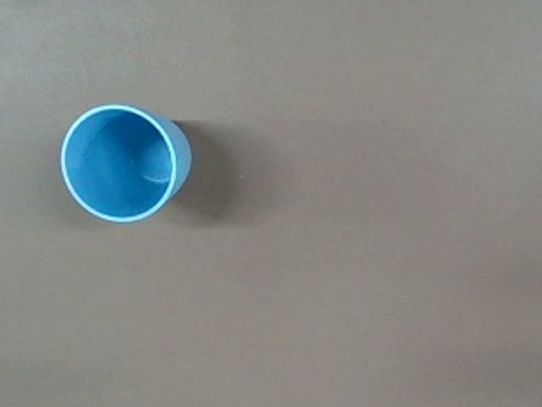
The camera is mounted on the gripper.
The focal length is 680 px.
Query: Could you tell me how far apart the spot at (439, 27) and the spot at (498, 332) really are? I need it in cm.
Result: 26.2 cm
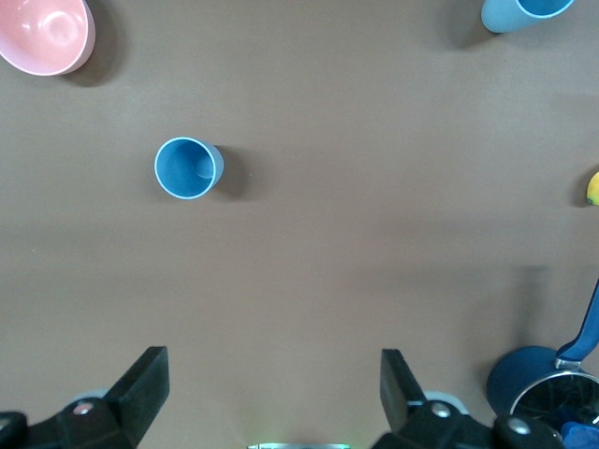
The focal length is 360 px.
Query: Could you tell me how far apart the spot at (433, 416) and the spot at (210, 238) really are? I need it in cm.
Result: 52.8 cm
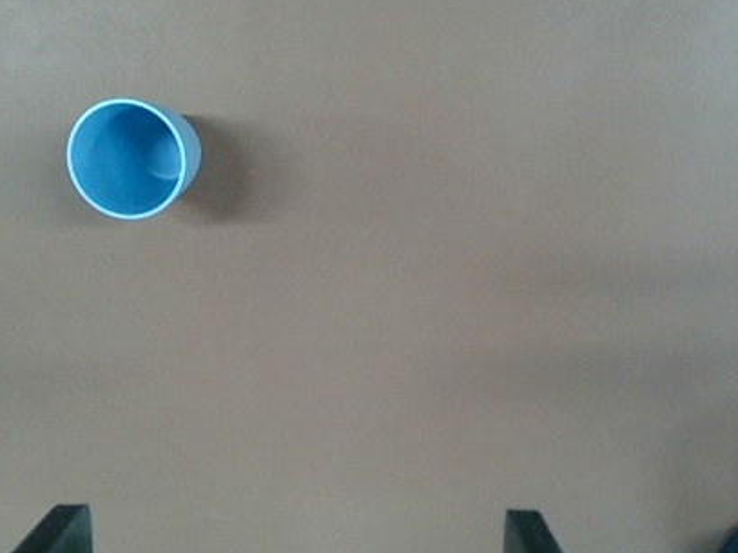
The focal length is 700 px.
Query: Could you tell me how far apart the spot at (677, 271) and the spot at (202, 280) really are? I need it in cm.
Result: 39.9 cm
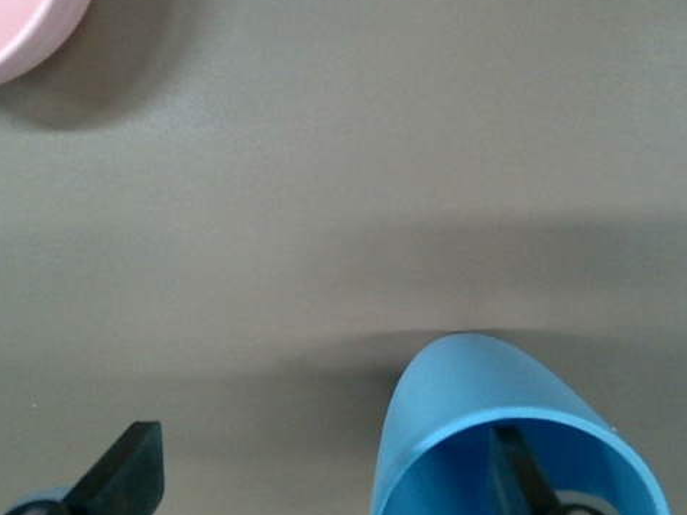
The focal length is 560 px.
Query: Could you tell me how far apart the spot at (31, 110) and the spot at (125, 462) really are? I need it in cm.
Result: 17.7 cm
